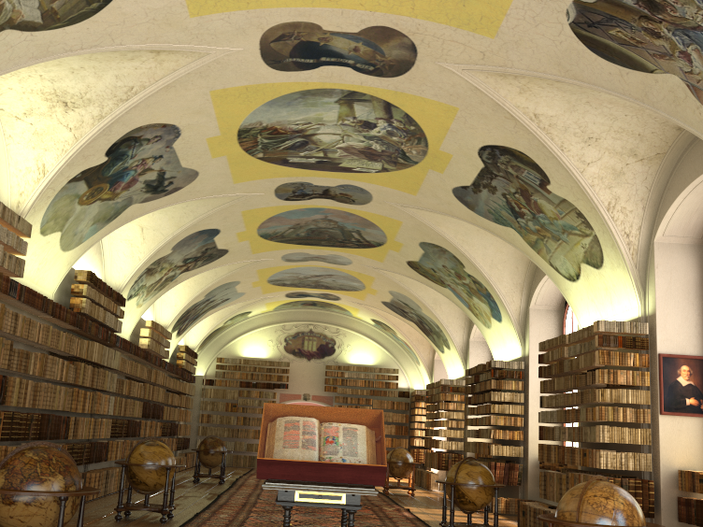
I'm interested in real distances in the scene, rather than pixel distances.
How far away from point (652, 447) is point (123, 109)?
10.3 m

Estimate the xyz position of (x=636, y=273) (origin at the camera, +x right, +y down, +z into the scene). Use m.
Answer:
(4.93, 0.17, 14.54)

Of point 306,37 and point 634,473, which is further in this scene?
point 634,473

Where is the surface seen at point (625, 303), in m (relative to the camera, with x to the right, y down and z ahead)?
(4.94, 0.71, 15.12)

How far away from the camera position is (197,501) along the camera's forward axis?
19.1m

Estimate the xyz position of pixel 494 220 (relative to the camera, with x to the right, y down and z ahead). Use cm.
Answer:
(311, -95, 1821)

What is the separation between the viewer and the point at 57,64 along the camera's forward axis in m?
12.2

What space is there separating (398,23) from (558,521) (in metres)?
7.02

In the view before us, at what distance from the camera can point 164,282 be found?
2467 cm

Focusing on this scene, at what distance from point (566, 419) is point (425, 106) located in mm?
6303

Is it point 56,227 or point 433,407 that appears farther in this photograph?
point 433,407

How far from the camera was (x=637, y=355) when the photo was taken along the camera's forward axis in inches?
549

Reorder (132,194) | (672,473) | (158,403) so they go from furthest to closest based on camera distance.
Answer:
(158,403) → (132,194) → (672,473)

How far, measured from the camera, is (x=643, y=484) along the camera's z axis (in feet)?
44.2

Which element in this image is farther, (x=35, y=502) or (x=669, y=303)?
(x=669, y=303)

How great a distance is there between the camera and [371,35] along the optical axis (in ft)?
40.1

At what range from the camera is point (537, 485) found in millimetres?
21172

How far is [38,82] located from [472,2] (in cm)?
669

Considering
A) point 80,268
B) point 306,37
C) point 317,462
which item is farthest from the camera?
point 80,268

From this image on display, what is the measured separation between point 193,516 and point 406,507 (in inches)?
276

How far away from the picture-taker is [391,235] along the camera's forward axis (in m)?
23.3

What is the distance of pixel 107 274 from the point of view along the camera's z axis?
21617 millimetres

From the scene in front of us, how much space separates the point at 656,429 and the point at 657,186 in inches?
159
